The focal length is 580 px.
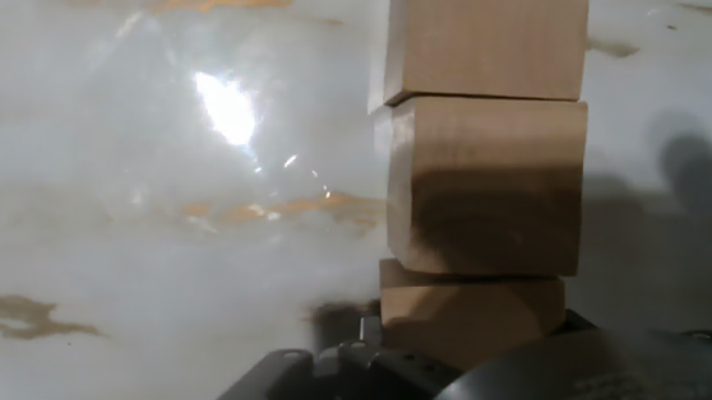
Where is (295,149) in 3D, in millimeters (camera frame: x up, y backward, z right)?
(21, -243, -25)

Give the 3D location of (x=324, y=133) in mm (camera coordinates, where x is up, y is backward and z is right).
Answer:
(28, -243, -13)

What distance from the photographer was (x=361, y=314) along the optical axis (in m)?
0.250

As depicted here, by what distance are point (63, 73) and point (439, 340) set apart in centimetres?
18.0

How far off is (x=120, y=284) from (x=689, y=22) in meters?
0.268

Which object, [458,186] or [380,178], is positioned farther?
[380,178]

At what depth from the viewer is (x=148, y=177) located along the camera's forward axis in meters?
0.239

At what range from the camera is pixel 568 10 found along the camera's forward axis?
184 mm

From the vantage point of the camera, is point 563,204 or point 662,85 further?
point 662,85

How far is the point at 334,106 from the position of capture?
0.795 ft

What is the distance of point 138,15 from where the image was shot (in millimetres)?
234

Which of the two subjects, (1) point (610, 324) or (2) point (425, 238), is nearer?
(2) point (425, 238)

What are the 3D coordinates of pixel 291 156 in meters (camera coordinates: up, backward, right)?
(0.019, -0.243, -0.027)

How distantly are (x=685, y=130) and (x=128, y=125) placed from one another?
0.785 ft

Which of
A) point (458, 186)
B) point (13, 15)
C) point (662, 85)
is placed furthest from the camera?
point (662, 85)

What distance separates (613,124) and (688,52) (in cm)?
4.6

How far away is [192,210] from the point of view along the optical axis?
0.792 feet

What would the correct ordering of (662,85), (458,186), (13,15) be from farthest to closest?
(662,85)
(13,15)
(458,186)

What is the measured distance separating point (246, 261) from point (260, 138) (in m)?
0.052

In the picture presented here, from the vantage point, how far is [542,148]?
0.186 m

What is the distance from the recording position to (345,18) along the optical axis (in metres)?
0.240

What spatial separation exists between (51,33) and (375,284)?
0.546ft

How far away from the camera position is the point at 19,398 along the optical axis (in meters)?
0.242
